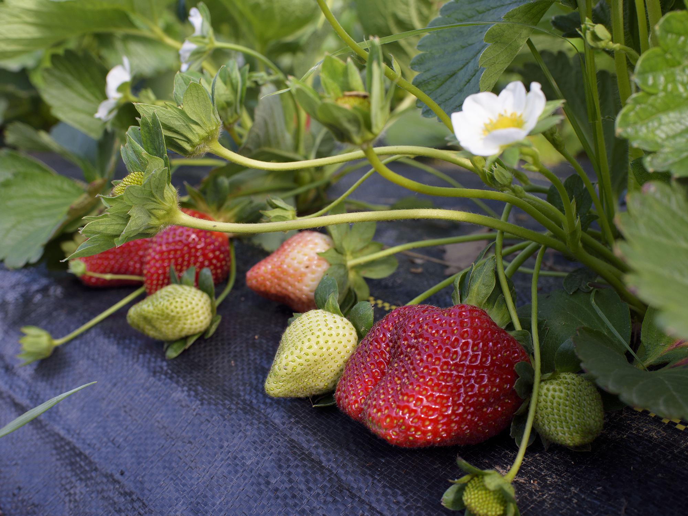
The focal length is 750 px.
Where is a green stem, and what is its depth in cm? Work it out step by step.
Position in the image: (338, 157)
Edge pixels: (210, 151), (468, 159)
Size in the image = √((468 - 210)² + (159 - 151)²) = 258 px
Real size ≈ 7.5 cm
Depth = focal length · real size / size in the image = 750 · 7.5 / 258 = 21.8 cm
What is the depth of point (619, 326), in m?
0.232
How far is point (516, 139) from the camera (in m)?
0.181
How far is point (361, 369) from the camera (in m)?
0.223
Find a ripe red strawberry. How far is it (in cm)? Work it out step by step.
Position in the image: (432, 377)
Edge pixels: (336, 388), (527, 359)
Size in the image = √((527 - 336)² + (388 - 359)²) = 193 px
Real size ≈ 5.4 cm
Depth = focal length · real size / size in the image = 750 · 5.4 / 193 = 21.0 cm
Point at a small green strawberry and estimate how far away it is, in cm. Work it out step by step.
Position in the image: (311, 355)
Edge pixels: (274, 396), (344, 318)
Size in the image = √((344 - 274)² + (396 - 318)²) = 105 px
Real size ≈ 3.3 cm
Depth = focal length · real size / size in the image = 750 · 3.3 / 105 = 23.6 cm
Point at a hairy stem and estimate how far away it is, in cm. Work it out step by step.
Position in the image: (535, 374)
Edge pixels: (512, 479), (543, 246)
Size in the image = √((543 - 512)² + (479 - 246)²) = 235 px
Real size ≈ 6.3 cm
Depth = focal length · real size / size in the image = 750 · 6.3 / 235 = 20.1 cm
